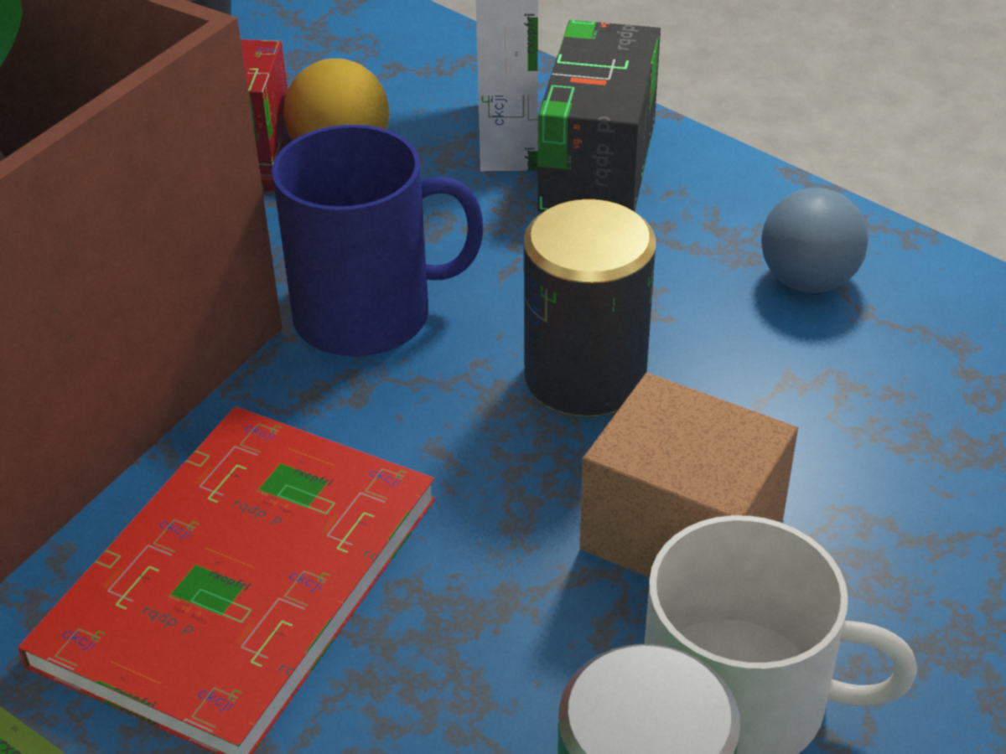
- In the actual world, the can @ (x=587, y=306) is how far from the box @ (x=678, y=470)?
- Approximately 11.8 cm
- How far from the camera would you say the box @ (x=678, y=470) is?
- Approximately 77.8 cm
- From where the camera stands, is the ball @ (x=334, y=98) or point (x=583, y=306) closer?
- Point (x=583, y=306)
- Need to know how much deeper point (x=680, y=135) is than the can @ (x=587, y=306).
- Approximately 28.0 cm
